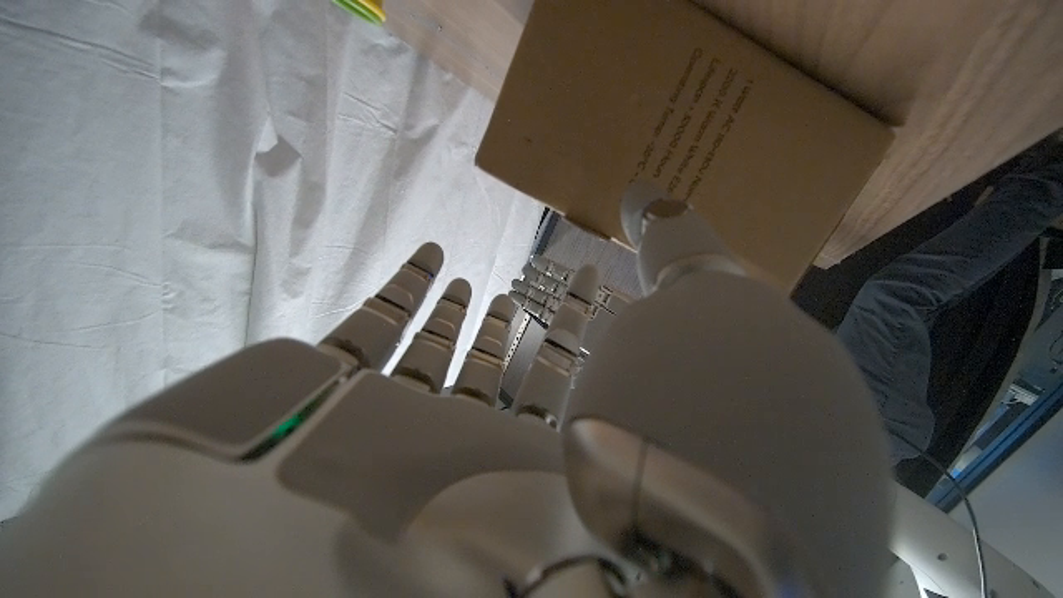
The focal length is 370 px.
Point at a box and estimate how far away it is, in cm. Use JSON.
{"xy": [648, 97], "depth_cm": 14.8}
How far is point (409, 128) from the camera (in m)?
0.766
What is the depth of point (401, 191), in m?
0.817
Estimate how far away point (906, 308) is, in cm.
107.6
